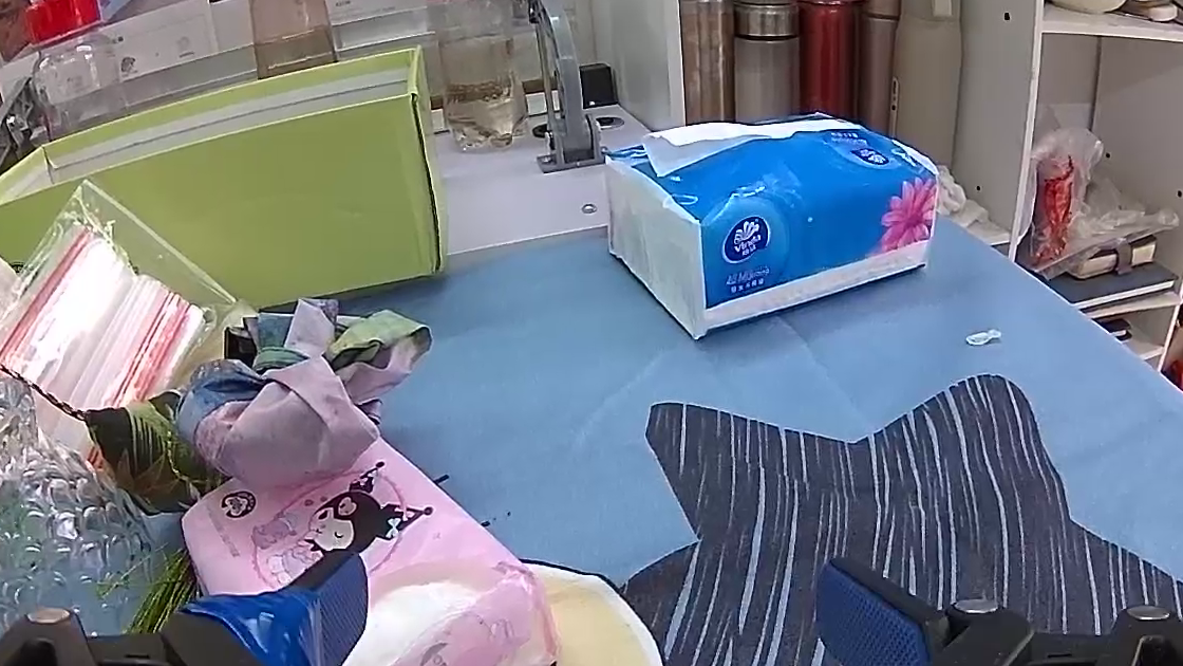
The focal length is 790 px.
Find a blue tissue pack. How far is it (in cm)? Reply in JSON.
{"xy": [732, 220], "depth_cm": 30.3}
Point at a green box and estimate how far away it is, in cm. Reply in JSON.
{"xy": [292, 186], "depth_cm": 33.5}
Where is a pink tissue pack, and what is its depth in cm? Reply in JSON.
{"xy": [456, 615], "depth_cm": 17.9}
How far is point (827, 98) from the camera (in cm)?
68.8
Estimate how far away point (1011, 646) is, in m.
0.076
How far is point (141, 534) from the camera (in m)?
0.223
